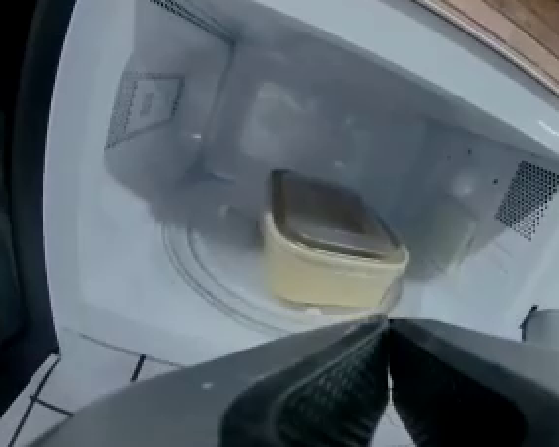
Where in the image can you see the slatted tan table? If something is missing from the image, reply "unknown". unknown
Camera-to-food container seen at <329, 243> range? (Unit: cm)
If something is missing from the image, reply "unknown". Approximately 21.1 centimeters
